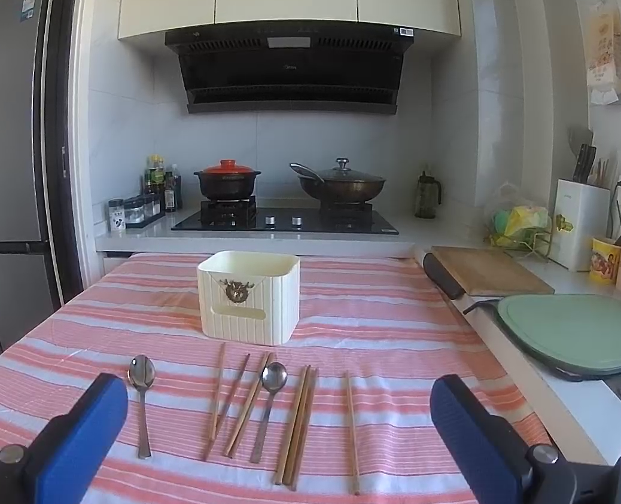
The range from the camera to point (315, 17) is 107.0 cm.
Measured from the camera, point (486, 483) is 7.2 cm away.
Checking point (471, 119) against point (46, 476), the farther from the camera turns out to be point (471, 119).
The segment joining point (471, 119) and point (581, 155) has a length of 41.4 cm.
